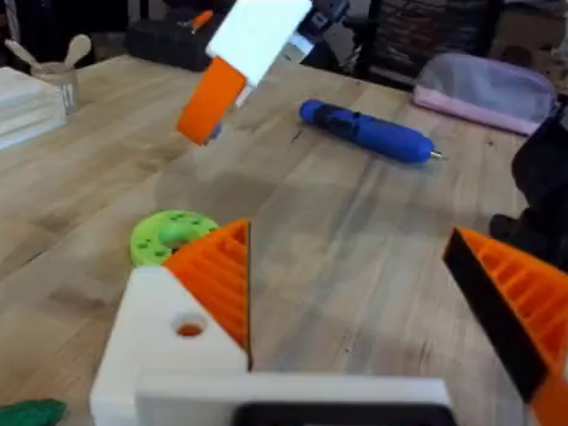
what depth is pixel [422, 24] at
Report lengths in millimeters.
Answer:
Depth: 1789 millimeters.
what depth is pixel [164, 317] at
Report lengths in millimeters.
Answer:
Depth: 109 millimeters.
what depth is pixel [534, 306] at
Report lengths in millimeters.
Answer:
Depth: 135 millimeters.
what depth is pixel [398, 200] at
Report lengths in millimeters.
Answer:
Depth: 573 millimeters.
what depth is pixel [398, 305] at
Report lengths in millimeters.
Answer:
Depth: 417 millimeters.
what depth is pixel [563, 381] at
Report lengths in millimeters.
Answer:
Depth: 109 millimeters.
